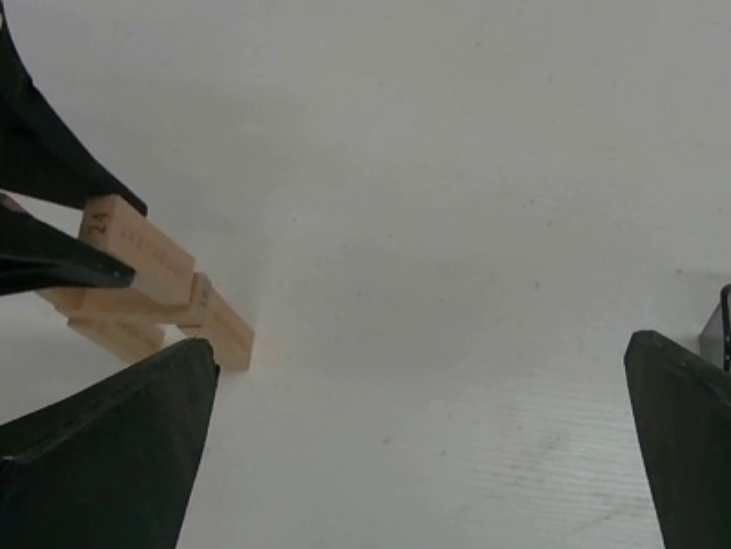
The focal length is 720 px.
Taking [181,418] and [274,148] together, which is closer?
[181,418]

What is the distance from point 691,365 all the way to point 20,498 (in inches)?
3.81

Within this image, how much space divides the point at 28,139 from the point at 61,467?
21.2cm

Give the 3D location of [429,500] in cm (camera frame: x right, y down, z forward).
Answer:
(3.5, 12.3, 39.4)

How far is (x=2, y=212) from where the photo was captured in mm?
249

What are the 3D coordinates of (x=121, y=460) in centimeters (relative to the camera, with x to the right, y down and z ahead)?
(-3.6, 2.8, 11.2)

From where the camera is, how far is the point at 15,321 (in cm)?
48.7

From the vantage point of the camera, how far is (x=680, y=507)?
112 millimetres

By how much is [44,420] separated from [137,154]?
452 millimetres

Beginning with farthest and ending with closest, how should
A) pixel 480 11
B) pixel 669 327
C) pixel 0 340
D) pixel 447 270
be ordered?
pixel 480 11, pixel 0 340, pixel 447 270, pixel 669 327

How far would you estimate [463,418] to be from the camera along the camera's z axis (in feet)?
1.343

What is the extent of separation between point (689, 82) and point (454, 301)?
0.751 feet

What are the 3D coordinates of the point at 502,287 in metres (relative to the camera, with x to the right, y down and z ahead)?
(0.084, 0.008, 0.438)

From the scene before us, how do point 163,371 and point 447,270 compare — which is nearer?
point 163,371

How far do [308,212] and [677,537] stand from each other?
38.9 centimetres

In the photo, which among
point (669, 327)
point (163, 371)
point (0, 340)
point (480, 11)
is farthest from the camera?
point (480, 11)

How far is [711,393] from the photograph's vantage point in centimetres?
10.1

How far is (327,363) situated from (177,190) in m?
0.169

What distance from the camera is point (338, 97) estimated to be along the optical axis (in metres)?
0.520

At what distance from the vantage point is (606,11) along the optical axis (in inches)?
20.12

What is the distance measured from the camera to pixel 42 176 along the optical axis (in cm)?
29.6

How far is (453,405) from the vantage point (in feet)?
1.357
